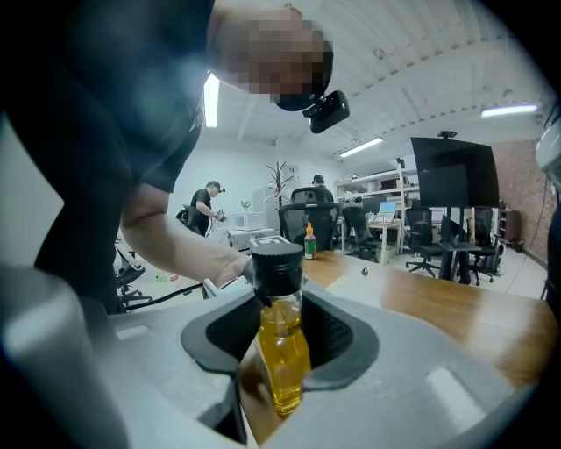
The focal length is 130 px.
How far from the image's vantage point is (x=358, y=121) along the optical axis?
225.1 centimetres

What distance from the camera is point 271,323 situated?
0.084 meters

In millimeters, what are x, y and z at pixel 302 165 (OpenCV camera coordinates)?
(561, -1590, 3358)

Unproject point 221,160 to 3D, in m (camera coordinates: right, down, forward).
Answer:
(-1.336, -1.424, 2.608)

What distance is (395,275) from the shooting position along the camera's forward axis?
364 millimetres

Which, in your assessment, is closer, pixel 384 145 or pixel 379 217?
pixel 379 217

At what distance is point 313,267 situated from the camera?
1.788 feet

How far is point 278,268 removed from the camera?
0.076 meters

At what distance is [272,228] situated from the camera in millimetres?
2316

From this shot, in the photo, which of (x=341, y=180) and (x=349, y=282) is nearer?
(x=349, y=282)

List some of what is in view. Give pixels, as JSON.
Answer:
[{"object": "bottle", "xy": [282, 359]}]

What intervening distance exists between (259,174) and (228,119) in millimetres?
1383

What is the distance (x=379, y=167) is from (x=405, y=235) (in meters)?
2.658

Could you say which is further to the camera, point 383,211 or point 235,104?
point 383,211

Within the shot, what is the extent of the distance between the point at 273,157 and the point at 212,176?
5.112 feet

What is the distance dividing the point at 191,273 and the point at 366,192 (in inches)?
171.75

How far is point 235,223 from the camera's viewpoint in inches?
79.04

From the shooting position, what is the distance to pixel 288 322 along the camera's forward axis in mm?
84
